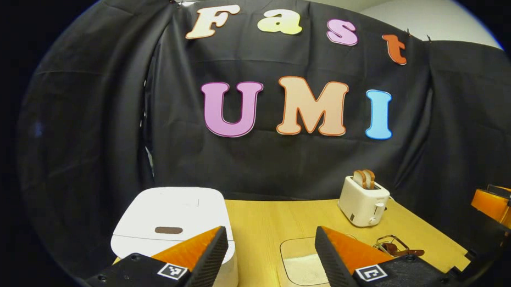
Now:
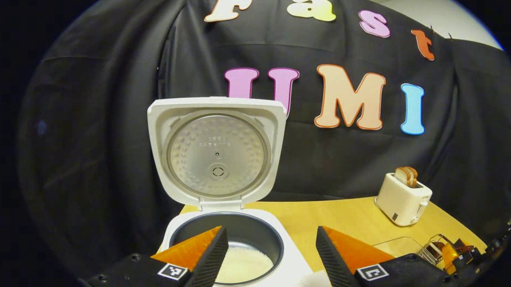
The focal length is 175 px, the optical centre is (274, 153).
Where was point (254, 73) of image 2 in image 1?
[225, 86]
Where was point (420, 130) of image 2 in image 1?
[387, 134]
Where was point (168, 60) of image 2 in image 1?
[154, 75]
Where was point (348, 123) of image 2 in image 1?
[309, 130]
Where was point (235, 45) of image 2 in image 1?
[210, 61]
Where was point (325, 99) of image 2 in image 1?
[286, 108]
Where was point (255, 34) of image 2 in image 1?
[227, 51]
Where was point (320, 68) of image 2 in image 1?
[282, 81]
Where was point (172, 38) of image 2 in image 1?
[157, 54]
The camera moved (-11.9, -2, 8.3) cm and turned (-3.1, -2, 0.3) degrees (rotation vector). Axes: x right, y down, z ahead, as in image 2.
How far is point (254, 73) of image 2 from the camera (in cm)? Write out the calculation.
In image 1: (225, 86)
Lens distortion: too large to triangulate
Estimated depth ≈ 62.2 cm
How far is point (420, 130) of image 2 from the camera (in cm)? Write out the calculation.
In image 1: (387, 134)
Lens distortion: too large to triangulate
Estimated depth ≈ 62.4 cm
